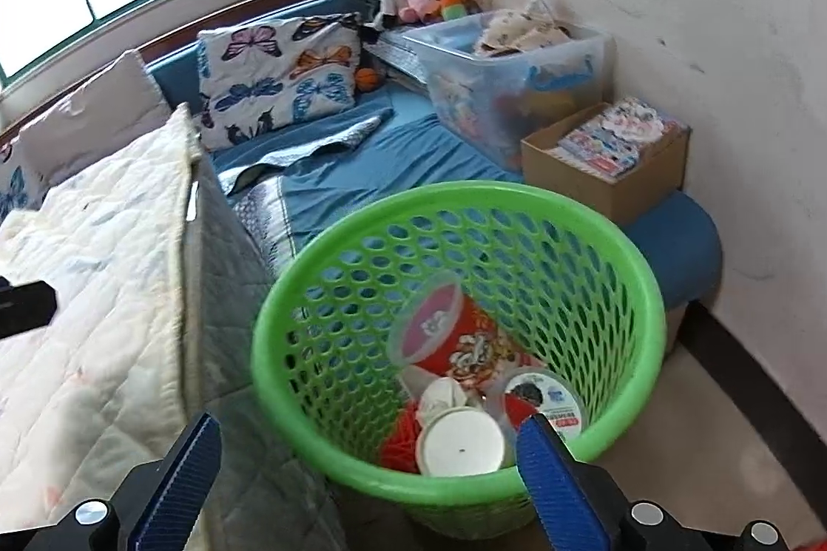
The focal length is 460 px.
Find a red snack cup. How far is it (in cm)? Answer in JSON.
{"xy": [444, 333], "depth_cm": 34.9}
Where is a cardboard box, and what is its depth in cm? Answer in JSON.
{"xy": [638, 190], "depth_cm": 64.0}
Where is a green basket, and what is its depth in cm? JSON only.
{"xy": [559, 277], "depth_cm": 35.6}
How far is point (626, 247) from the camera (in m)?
0.271
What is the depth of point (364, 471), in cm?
21.4
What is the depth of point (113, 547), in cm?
6.6
